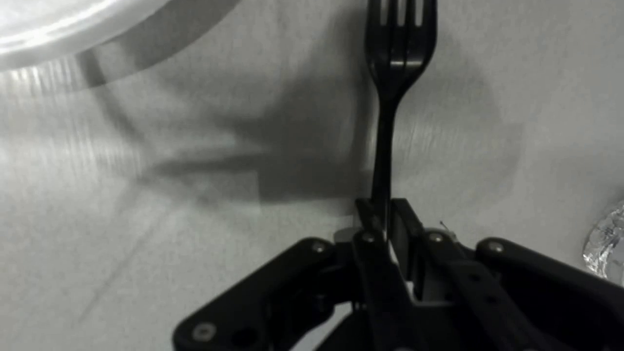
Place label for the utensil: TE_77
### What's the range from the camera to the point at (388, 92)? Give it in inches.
Approximately 6.1 inches

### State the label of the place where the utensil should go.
The utensil should go to the place labeled TE_77.

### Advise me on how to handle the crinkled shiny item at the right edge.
Grip it lightly to avoid crushing it.

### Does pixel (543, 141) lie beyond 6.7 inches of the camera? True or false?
True

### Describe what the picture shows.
A black gripper holds a black fork over a light grey surface, with part of a round white item at the top left and a crinkled shiny silver item at the right edge.

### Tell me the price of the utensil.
Can't tell from the photo.

